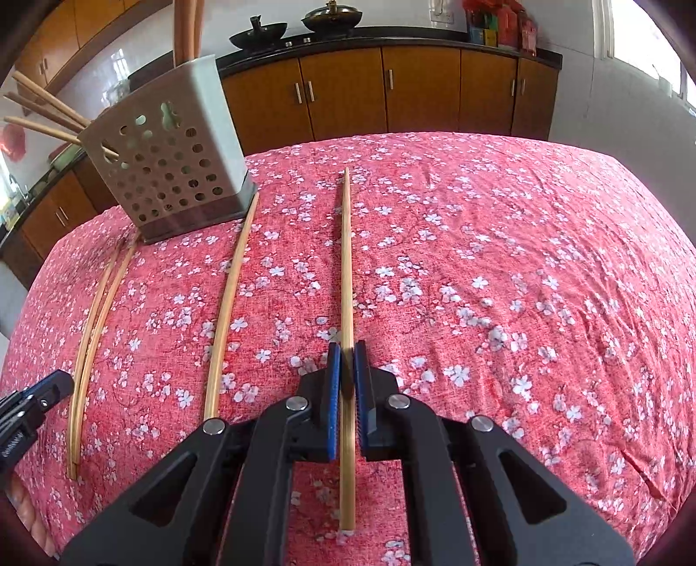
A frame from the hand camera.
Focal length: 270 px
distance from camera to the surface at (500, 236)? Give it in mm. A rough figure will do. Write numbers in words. one hundred seventy-five millimetres
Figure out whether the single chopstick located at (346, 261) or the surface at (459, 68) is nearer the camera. the single chopstick located at (346, 261)
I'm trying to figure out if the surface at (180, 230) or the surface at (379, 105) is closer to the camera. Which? the surface at (180, 230)
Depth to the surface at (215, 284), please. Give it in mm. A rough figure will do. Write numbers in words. one hundred seventy-four millimetres
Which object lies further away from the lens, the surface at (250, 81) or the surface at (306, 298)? the surface at (250, 81)
